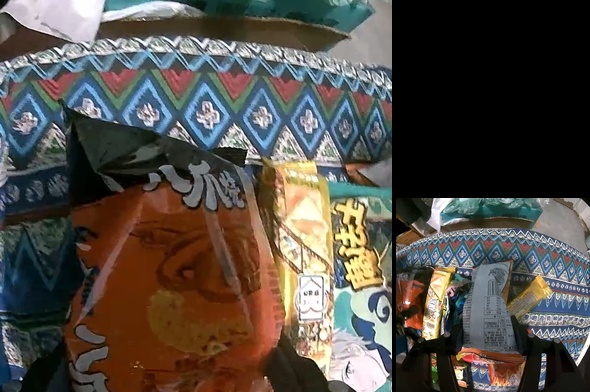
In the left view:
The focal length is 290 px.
Of the orange bag at pixel (171, 311) and the spot at (20, 274), the more distant from the viewpoint is the spot at (20, 274).
The distance between the lens and the spot at (199, 180) is 95 millimeters.
From the lens, the spot at (391, 280) is about 127 millimeters away.
Relative to the camera, the spot at (211, 111) sits at a depth of 172 millimeters.
The spot at (128, 390) has a depth from the camera of 74 millimeters.
Comparing the spot at (152, 186) and the spot at (307, 318), the more distant object is the spot at (307, 318).
